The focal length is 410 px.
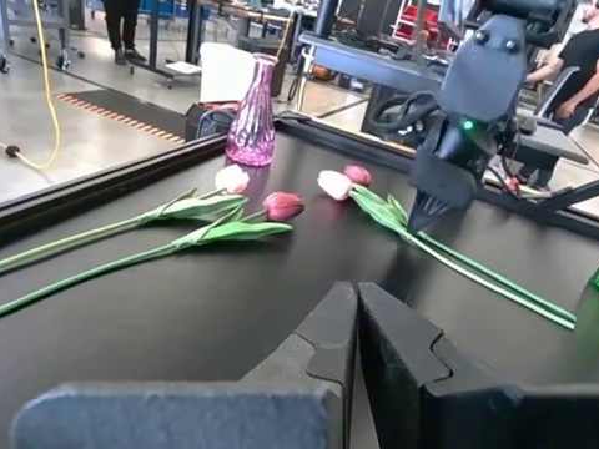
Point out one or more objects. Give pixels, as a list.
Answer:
- pink glass vase (248, 114)

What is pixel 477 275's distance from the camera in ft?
1.447

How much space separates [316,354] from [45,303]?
281 mm

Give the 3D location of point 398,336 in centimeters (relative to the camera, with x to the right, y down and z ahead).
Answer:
(1.8, 2.0, 7.2)

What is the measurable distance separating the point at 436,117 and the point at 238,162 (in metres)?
0.289

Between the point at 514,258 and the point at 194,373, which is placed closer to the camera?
the point at 194,373

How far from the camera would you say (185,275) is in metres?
0.339

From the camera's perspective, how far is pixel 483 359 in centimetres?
32.1

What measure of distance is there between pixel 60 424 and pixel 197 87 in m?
4.589

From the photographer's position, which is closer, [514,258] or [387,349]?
[387,349]

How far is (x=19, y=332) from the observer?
257 millimetres

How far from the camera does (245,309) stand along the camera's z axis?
0.316 meters

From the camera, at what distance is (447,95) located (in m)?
0.321

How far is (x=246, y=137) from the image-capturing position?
1.864 feet

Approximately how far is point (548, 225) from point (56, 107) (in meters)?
3.322

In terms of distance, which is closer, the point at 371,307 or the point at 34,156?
the point at 371,307

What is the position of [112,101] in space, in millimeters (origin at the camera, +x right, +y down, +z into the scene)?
(-1517, -1003, 3374)

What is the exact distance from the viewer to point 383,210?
1.694 feet
